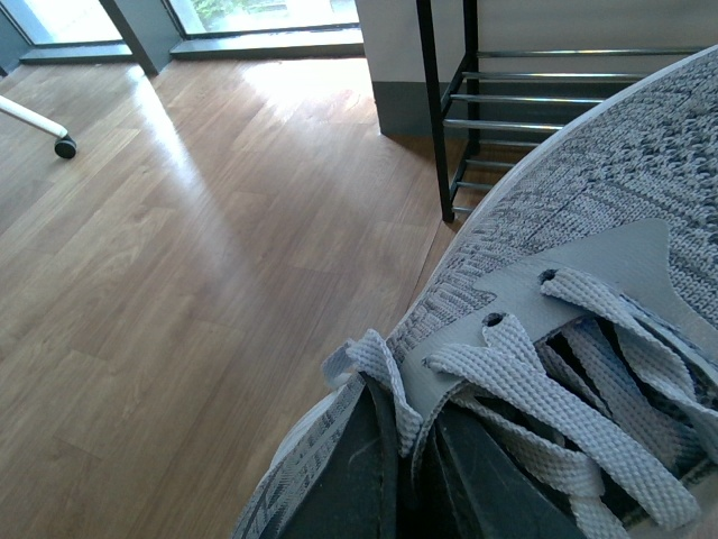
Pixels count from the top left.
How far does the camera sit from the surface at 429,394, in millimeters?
78 millimeters, roughly.
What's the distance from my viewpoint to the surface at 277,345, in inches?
Roughly 26.8 inches.
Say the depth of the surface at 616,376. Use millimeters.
Its depth is about 86 millimeters.
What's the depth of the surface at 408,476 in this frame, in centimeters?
It's roughly 7.2 centimeters from the lens.
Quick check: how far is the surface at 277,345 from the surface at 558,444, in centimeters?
Best guess: 62.9 centimeters.
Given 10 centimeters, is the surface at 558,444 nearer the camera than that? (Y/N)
Y
